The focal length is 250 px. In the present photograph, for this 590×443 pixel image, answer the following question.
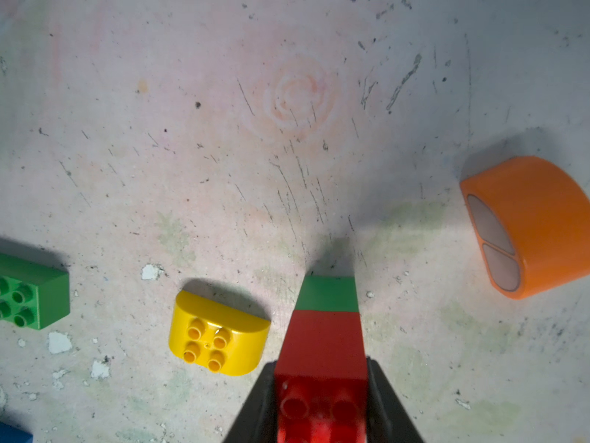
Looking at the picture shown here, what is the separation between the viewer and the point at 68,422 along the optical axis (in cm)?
21.9

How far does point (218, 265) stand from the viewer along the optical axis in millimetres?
167

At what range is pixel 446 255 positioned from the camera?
5.58 inches

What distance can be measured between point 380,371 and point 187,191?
140mm

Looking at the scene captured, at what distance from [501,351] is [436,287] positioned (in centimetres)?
5.9

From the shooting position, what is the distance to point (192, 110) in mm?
151

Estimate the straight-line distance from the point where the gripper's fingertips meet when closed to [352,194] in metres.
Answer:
0.09

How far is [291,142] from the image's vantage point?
0.14 metres

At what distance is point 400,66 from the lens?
0.13 metres

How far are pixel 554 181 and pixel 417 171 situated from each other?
0.06 metres

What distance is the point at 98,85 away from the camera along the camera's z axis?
6.23 inches

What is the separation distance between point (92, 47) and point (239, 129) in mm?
93

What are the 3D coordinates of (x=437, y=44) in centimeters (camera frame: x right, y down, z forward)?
(7.2, -8.4, 12.4)

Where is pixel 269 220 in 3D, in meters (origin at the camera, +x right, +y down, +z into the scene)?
(-0.015, 0.000, 0.156)

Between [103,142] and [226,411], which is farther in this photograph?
[226,411]

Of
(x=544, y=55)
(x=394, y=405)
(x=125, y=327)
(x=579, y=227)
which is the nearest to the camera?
(x=394, y=405)

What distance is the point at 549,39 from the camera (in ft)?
0.38

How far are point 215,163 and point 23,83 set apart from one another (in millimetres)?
123

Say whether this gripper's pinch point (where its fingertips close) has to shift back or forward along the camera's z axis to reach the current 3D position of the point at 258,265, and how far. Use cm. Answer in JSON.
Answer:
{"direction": "forward", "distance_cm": 6.9}

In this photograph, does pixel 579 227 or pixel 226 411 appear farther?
pixel 226 411

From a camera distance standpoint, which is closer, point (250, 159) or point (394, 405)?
point (394, 405)

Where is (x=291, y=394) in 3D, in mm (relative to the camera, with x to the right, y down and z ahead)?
(-1, 49, 75)

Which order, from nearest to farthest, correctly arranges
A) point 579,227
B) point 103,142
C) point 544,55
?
point 579,227, point 544,55, point 103,142

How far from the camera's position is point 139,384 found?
19.9 centimetres

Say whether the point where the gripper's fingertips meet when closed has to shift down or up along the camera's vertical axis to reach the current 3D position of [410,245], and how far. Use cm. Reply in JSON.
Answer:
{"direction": "up", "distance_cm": 4.0}

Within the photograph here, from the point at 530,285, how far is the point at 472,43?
114 mm

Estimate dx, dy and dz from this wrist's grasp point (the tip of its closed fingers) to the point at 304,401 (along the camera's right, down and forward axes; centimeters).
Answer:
(-0.6, -0.2, -1.8)
